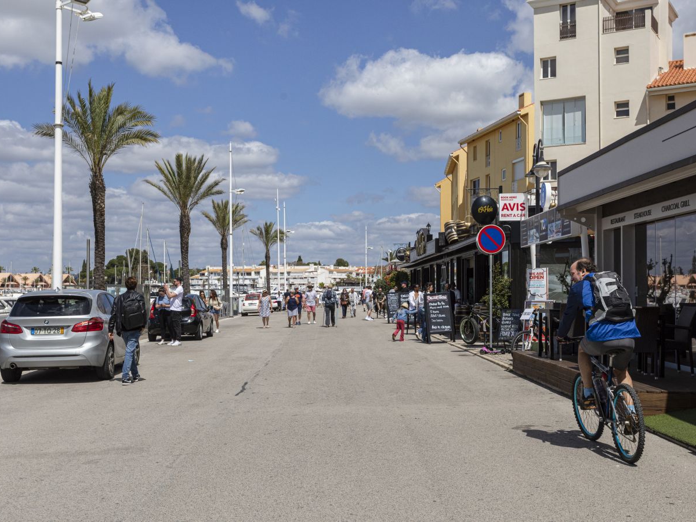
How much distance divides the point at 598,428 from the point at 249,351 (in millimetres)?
12417

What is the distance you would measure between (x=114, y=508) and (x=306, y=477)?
59.9 inches

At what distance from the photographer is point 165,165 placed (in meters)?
41.9

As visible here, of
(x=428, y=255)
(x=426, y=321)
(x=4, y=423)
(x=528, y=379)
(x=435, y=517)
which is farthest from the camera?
(x=428, y=255)

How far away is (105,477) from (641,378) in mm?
7130

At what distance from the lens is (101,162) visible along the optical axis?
27.1 metres

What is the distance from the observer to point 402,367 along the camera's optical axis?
1444 centimetres

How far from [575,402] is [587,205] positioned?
6.65 metres

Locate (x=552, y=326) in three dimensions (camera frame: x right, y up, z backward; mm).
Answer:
(3525, -1125, -12386)

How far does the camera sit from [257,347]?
19.9 m

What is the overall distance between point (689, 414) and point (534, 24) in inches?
1441

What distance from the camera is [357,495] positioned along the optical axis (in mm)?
5297

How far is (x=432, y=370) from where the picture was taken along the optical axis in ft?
45.7

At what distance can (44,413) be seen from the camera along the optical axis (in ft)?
30.2

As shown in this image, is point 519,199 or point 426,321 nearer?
point 519,199

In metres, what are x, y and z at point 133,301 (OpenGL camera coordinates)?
(-3.57, -0.67, -12.00)

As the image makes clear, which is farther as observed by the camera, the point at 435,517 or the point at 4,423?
the point at 4,423

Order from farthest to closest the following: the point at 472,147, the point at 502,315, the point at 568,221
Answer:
1. the point at 472,147
2. the point at 502,315
3. the point at 568,221

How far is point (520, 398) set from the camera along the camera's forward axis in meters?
10.2

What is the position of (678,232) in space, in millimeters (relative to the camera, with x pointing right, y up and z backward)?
(5164, 439, -11221)

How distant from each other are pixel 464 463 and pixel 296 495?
5.65 feet

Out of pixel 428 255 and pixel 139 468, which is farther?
pixel 428 255

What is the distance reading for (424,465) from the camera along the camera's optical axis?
622 centimetres
